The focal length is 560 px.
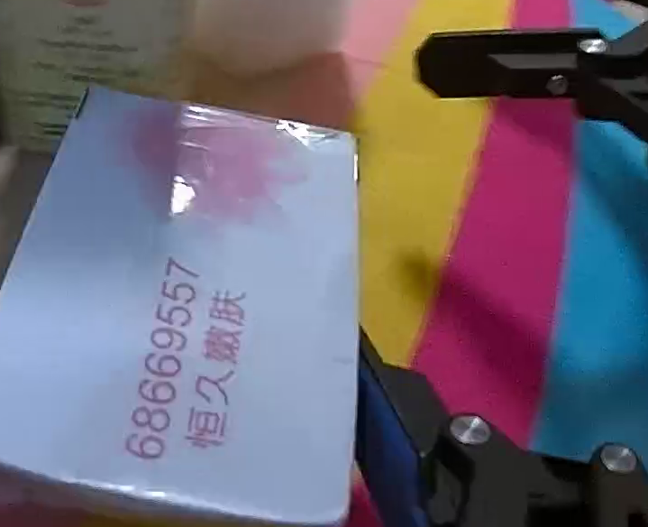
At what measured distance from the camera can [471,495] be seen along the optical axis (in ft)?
0.238

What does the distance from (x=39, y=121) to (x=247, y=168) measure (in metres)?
0.068

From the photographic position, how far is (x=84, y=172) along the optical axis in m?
0.104

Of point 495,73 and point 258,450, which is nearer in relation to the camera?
point 258,450

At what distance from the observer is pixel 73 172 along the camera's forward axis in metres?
0.103

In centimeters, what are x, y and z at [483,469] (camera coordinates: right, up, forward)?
(2.5, -3.1, 7.7)

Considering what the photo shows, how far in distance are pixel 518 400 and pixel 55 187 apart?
12.9cm

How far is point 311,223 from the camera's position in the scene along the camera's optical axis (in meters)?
0.113

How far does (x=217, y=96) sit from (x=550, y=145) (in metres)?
0.134

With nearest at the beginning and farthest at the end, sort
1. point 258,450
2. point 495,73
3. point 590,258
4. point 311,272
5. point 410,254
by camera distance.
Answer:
point 258,450 < point 311,272 < point 495,73 < point 410,254 < point 590,258

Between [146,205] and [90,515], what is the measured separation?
6.7 cm

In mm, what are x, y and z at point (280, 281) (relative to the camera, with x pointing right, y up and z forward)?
(-8, -3, 104)

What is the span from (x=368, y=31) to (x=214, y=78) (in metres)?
0.078

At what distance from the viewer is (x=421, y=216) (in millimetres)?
170

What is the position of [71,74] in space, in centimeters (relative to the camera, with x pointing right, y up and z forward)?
(-6.2, 4.7, 12.3)

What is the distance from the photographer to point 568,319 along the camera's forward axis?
0.541 ft

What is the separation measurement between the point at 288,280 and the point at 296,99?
0.099 meters

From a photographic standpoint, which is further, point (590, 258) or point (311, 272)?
point (590, 258)

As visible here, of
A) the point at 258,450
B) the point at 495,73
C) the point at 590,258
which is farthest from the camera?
the point at 590,258

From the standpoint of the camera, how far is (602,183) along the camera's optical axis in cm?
20.8

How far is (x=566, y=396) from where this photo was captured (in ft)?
0.491

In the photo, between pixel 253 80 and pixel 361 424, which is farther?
pixel 253 80

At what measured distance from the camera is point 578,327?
0.539ft
